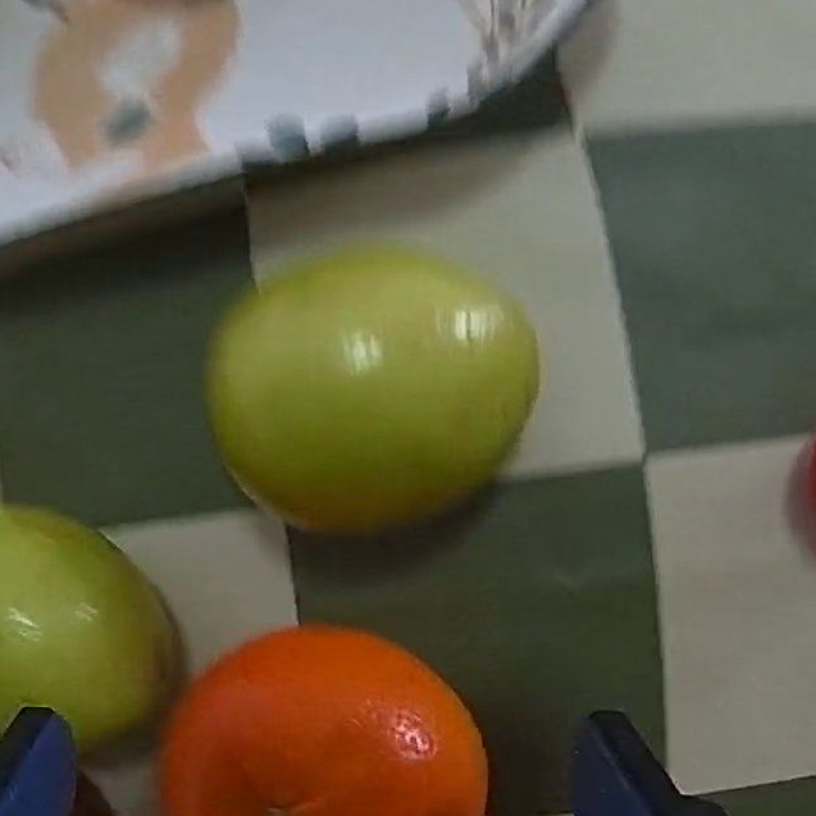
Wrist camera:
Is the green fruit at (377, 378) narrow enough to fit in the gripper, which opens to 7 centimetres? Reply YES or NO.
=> YES
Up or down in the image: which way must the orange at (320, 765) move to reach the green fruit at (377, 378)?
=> up
